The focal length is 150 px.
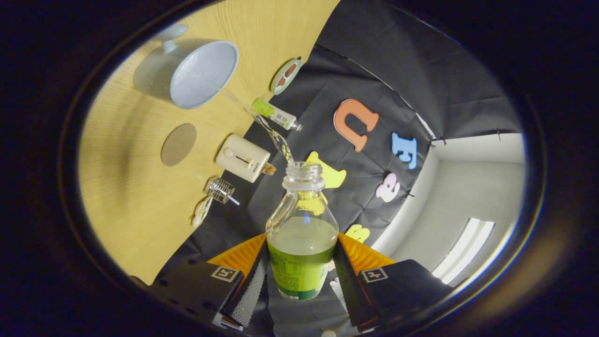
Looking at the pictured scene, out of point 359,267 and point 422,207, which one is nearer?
point 359,267

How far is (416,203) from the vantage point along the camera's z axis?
109.5 centimetres

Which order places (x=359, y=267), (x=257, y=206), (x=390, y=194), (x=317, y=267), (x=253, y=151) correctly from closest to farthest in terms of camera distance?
1. (x=359, y=267)
2. (x=317, y=267)
3. (x=253, y=151)
4. (x=257, y=206)
5. (x=390, y=194)

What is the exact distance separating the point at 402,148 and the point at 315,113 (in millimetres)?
769

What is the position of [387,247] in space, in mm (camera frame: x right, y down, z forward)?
(802, 841, 1100)

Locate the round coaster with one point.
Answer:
(178, 144)

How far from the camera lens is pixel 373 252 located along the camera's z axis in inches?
3.64

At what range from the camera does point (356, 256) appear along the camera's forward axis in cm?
9.0

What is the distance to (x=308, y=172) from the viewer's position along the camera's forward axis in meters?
0.108

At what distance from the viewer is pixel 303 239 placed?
100 mm

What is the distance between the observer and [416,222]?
108.0 cm

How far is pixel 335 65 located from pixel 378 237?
1.588m

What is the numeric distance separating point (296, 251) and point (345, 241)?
0.046 metres

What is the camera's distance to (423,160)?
3.603ft

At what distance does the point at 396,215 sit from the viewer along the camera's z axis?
1.088 metres

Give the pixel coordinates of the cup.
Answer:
(189, 70)

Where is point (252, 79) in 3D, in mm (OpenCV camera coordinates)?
(-149, -309, 344)

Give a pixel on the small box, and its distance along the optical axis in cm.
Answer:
[242,157], 45.1 cm

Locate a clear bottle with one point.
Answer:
(302, 220)

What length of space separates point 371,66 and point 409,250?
5.778 feet

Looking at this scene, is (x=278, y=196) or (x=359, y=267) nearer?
(x=359, y=267)
